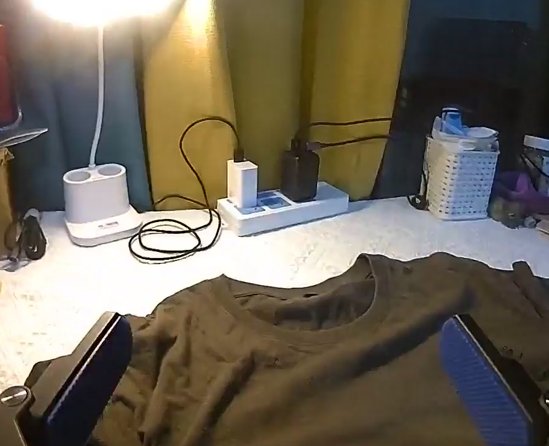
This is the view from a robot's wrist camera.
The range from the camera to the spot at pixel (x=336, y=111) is 0.54 m.
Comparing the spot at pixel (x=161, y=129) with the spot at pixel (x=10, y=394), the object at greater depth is the spot at pixel (x=161, y=129).
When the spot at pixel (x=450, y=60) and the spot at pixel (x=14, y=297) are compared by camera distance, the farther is the spot at pixel (x=450, y=60).
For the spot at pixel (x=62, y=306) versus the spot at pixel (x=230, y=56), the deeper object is the spot at pixel (x=230, y=56).
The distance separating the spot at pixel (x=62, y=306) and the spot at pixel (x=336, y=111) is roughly 0.44 m.
